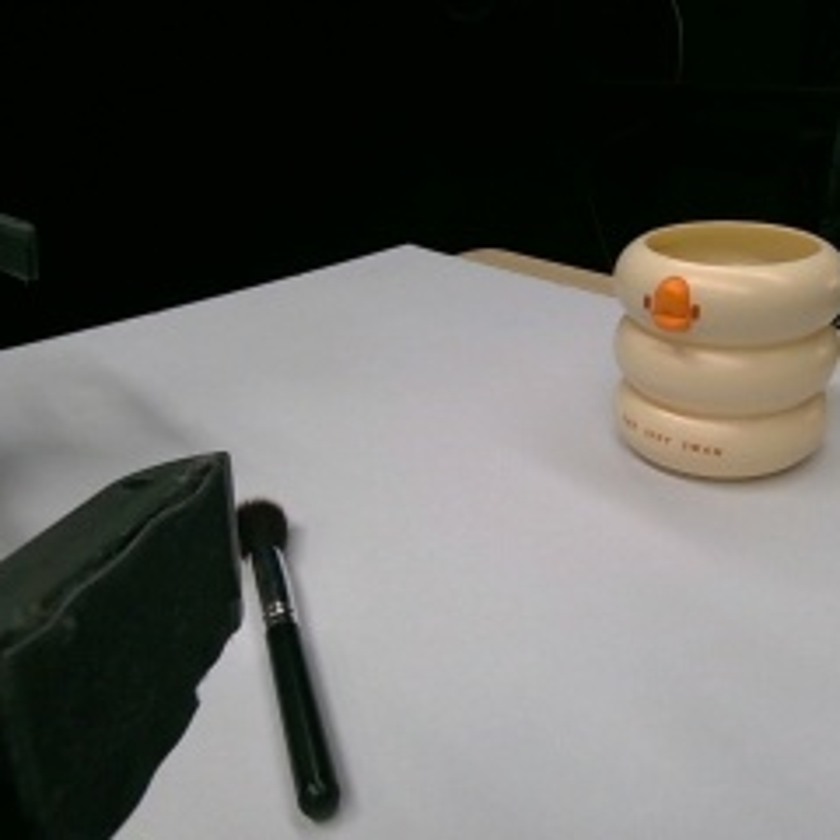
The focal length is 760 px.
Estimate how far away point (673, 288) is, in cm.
31.1
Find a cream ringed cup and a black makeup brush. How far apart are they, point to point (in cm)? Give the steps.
Cream ringed cup: pixel (733, 334), depth ~ 31.1 cm
Black makeup brush: pixel (281, 645), depth ~ 25.2 cm
Gap across the image ~ 19.8 cm
Depth gap = 31.1 - 25.2 = 5.9 cm
Total distance = sqrt(gap across the image**2 + depth gap**2) = sqrt(19.8**2 + 5.9**2) = 20.7 cm
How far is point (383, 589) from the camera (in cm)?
29.3
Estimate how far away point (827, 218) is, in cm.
173.4
